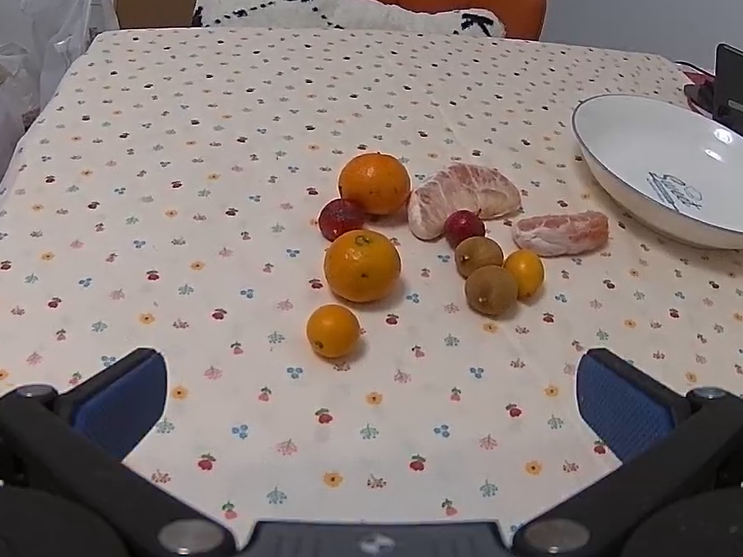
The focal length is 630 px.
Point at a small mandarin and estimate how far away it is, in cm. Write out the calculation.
Pixel: (333, 330)
Edges: (320, 306), (346, 356)
Size in the image = √((346 - 320)² + (356 - 306)²) = 56 px
Real size ≈ 2.6 cm
Depth = focal length × real size / size in the image = 630 × 2.6 / 56 = 29.2 cm
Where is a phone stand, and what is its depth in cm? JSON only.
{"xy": [737, 82], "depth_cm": 61.1}
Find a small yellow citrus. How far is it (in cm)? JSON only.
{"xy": [523, 273], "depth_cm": 34.1}
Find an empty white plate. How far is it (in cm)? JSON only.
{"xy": [687, 170], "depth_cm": 49.3}
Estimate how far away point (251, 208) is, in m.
0.381
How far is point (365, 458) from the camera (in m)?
0.250
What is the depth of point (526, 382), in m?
0.296
